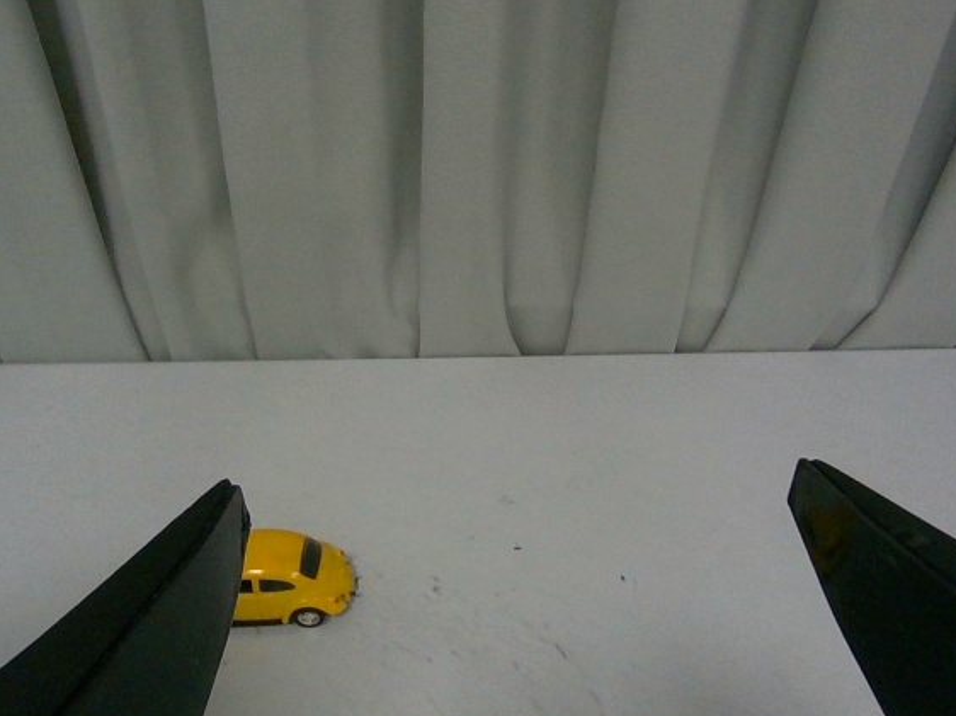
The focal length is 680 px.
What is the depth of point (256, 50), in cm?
42.5
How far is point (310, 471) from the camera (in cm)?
48.6
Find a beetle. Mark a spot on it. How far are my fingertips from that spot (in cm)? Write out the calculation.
Where the fingertips would meet: at (487, 485), depth: about 10.0 cm
Beetle: at (295, 577), depth: about 35.2 cm
Ahead = object depth - fingertip depth = 35.2 - 10.0 = 25.2 cm
Right of the fingertips: about -8.0 cm
Down from the fingertips: about 10.5 cm
Distance = sqrt(ahead^2 + right^2 + down^2) = sqrt(25.2^2 + (-8.0)^2 + 10.5^2) = 28.4 cm
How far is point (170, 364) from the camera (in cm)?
60.2
